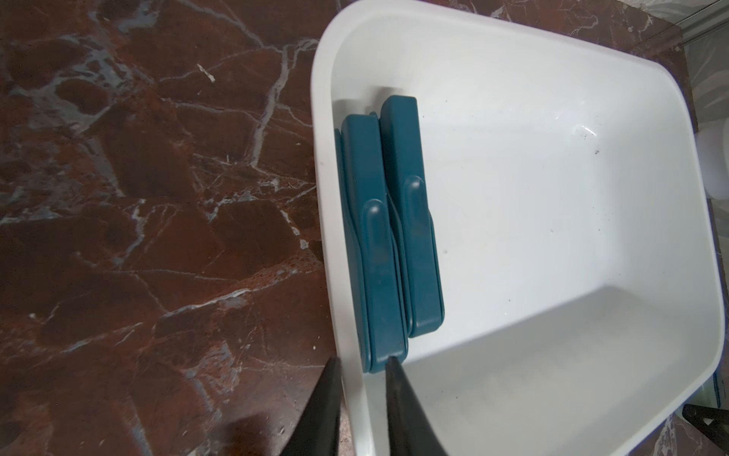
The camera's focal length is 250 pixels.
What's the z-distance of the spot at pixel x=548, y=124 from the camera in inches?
~10.3 inches

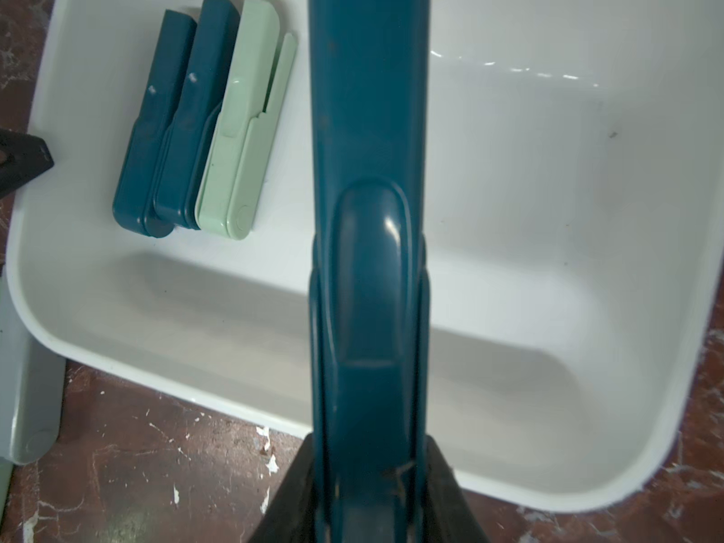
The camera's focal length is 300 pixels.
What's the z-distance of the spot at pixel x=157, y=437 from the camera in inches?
~9.6 inches

